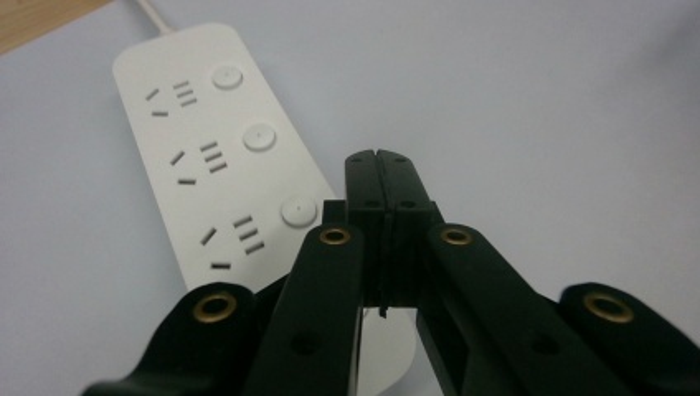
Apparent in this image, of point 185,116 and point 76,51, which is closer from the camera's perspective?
point 185,116

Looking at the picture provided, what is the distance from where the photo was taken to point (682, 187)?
197 millimetres

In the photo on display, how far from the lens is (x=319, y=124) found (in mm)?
210

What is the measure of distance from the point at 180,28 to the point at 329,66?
0.110 m

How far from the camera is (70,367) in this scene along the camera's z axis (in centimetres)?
14.6

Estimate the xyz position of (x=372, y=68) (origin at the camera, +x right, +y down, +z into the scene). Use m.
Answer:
(0.014, -0.084, 0.233)

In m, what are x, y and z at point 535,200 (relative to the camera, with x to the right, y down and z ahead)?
(0.099, 0.001, 0.190)

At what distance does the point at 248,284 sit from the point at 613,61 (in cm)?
27.3

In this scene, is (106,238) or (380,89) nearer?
(106,238)

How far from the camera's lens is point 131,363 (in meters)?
0.147

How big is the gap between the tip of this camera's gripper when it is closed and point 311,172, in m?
0.057

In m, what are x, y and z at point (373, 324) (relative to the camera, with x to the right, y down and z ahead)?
(0.009, 0.046, 0.129)

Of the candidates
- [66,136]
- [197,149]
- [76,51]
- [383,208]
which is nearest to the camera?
[383,208]

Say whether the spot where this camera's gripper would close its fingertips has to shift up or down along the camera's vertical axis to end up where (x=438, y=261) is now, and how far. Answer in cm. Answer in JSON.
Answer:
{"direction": "down", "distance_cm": 1.7}

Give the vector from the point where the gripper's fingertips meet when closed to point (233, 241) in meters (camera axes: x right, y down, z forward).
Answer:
(-0.051, 0.022, 0.036)

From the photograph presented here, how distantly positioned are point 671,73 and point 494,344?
0.289 metres

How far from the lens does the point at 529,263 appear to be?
17.4 centimetres

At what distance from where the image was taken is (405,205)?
88 millimetres

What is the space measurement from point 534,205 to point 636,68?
0.466 ft

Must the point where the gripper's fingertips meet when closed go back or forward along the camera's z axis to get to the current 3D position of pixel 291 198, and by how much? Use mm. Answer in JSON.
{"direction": "forward", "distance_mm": 43}

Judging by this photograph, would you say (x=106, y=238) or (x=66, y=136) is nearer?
(x=106, y=238)

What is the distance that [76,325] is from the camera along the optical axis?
6.05 inches

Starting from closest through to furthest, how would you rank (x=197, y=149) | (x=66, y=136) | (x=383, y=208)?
(x=383, y=208), (x=197, y=149), (x=66, y=136)

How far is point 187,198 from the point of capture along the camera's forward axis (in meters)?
0.152

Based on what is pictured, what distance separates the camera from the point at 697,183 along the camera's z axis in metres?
0.198

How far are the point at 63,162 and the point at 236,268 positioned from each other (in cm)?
13.1

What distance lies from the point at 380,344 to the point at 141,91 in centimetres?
16.4
